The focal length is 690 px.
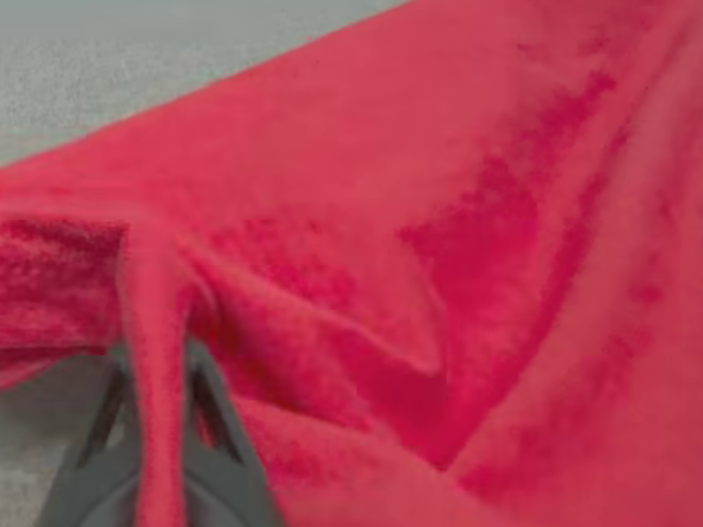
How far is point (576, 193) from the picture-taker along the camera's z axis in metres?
0.17

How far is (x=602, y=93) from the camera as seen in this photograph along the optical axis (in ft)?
0.64

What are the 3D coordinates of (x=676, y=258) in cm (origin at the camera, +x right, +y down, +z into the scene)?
(6.3, -0.1, 15.6)

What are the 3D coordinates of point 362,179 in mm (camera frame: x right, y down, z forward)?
(2, -17, 148)

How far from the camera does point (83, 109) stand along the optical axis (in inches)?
8.32

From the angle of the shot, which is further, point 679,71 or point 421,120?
point 679,71

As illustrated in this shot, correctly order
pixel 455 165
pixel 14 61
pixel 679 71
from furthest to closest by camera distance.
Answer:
pixel 14 61 → pixel 679 71 → pixel 455 165

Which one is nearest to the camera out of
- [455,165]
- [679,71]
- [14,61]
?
[455,165]

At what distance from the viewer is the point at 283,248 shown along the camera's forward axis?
0.435 ft

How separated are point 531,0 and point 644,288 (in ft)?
0.31

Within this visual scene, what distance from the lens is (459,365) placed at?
0.13 m

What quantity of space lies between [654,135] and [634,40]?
50 mm

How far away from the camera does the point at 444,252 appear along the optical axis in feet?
0.47

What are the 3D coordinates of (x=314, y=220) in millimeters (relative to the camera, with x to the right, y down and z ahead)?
(-7, -8, 137)

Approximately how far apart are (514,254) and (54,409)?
0.10m

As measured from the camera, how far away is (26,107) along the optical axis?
0.21 m

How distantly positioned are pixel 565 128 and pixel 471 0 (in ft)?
0.15

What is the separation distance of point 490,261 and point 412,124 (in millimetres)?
36

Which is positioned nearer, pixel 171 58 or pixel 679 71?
pixel 679 71

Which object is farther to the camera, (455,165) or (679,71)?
(679,71)

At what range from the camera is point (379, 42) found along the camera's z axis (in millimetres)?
185

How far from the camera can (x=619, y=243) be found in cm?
15.4
